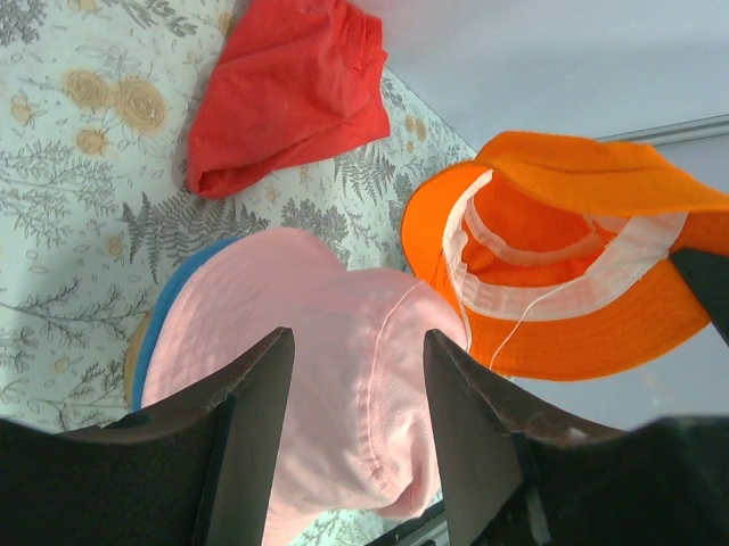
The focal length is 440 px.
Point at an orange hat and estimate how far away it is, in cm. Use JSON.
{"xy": [545, 238], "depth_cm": 35.9}
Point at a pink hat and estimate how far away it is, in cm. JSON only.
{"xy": [358, 449], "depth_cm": 22.5}
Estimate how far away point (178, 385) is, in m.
0.249
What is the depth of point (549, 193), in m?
0.271
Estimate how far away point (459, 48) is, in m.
0.630
